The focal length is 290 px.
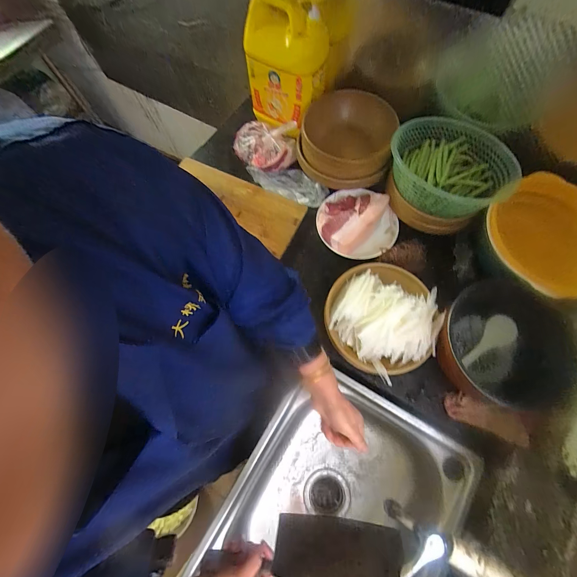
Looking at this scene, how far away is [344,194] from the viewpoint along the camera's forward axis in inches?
28.66

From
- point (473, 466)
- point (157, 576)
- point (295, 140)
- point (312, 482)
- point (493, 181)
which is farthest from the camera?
point (295, 140)

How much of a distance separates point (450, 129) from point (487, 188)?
17.3 cm

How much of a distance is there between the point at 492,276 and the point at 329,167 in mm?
453

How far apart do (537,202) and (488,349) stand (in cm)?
37.5

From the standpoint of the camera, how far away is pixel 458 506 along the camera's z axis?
21.47 inches

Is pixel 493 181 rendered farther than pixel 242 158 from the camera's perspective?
No

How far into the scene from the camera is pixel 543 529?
43.8 centimetres

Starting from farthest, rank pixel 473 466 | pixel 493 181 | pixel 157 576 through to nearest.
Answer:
pixel 493 181
pixel 473 466
pixel 157 576

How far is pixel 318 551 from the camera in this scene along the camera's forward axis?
44.1 centimetres

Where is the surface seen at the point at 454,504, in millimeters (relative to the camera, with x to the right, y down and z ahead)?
(312, 404, 546)

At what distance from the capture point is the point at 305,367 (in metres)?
0.449

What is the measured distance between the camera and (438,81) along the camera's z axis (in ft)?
2.417

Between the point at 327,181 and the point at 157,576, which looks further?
the point at 327,181

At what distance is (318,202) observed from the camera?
0.769m

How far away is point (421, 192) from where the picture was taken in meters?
0.580

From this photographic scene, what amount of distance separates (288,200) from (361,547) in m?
0.701

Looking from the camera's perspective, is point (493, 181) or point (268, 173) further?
point (268, 173)

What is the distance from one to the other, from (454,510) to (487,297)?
43.2 centimetres

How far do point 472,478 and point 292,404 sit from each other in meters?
0.373

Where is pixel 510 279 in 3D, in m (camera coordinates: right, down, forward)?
(0.485, -0.020, 0.624)

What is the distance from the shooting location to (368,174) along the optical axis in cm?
68.4

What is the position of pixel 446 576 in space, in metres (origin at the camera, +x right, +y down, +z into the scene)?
(0.277, 0.502, 0.511)
